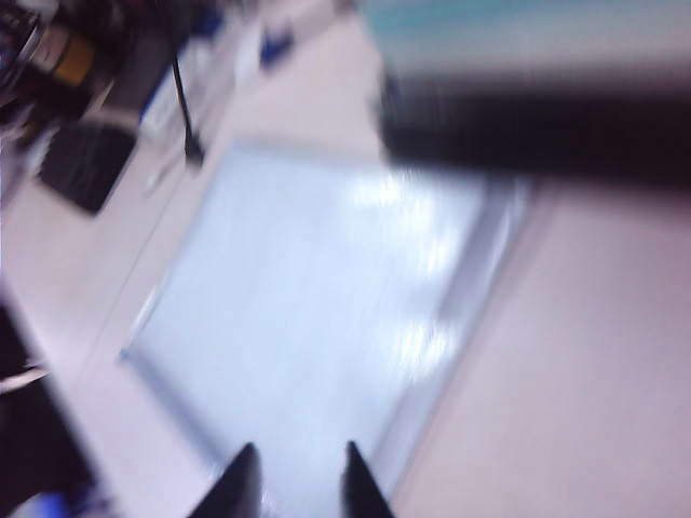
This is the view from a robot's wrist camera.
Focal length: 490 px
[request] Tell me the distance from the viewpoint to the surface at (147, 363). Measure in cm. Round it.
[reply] 45 centimetres.
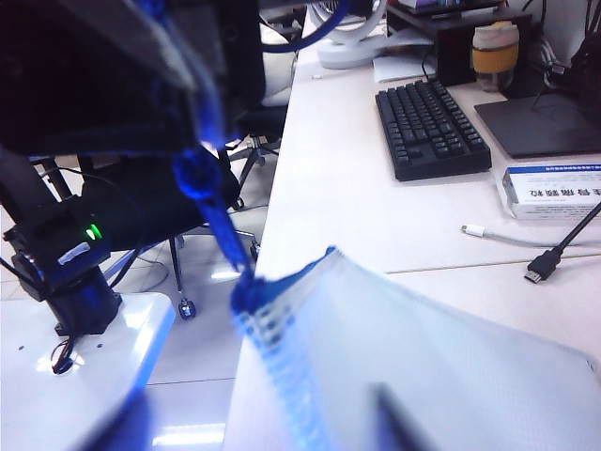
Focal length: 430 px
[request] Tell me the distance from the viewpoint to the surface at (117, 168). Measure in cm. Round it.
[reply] 164 centimetres.
